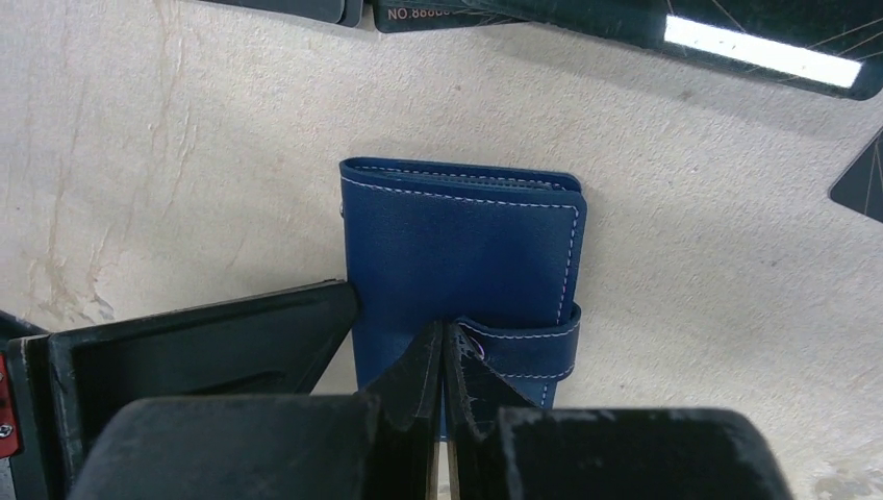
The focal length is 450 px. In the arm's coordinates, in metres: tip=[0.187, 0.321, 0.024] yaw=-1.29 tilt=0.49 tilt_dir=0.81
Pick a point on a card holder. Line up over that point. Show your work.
Card holder: pixel (464, 231)
Where the gripper would land: (458, 308)
Gap right in the picture: about 0.006 m
Gap up in the picture: about 0.036 m
Picture right, in the arm's axes = (cos(yaw), sin(yaw)) = (cos(-1.29), sin(-1.29)) = (0.277, -0.961)
Picture up, in the arm's axes = (-sin(yaw), cos(yaw)) = (0.961, 0.277)
Move = gap right * picture right + gap up * picture up = 0.006 * (0.277, -0.961) + 0.036 * (0.961, 0.277) = (0.036, 0.004) m
Target = tip + move = (0.187, 0.321) + (0.036, 0.004) = (0.223, 0.325) m
Length of the move = sqrt(0.036^2 + 0.004^2) = 0.036 m
Lined up before the move (within 0.02 m)? 0.036 >= 0.02, so no
